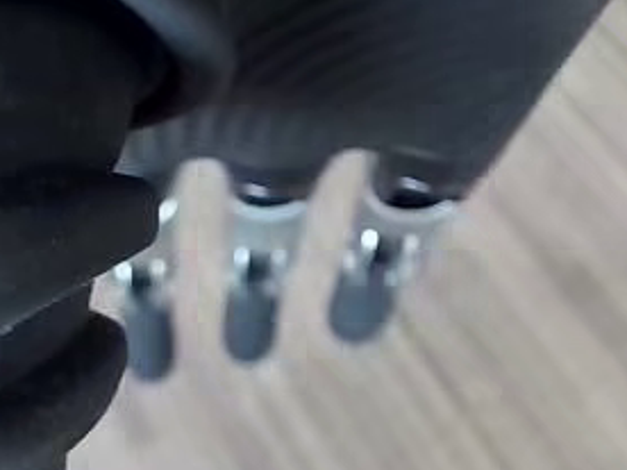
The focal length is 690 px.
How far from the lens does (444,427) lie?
585 mm

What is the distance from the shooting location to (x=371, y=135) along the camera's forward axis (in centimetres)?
9.9

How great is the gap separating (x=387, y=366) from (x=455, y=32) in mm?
545

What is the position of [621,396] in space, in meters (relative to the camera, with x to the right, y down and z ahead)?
(0.249, 0.136, 0.605)

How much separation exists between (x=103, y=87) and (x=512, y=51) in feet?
0.17

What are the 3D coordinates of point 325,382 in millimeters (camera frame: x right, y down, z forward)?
(12, 128, 601)

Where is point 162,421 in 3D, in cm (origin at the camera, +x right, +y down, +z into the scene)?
(-13.0, 16.1, 57.8)

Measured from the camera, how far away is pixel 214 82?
6.9 cm

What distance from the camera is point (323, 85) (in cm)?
8.5

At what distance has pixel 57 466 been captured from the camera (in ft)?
0.21

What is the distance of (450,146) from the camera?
0.344 feet

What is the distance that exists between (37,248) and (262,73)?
36mm

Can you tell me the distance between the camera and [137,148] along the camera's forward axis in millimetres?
89

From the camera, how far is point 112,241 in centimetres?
6.2

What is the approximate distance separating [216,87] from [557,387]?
1.952 feet

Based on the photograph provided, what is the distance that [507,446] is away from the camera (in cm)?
58.1
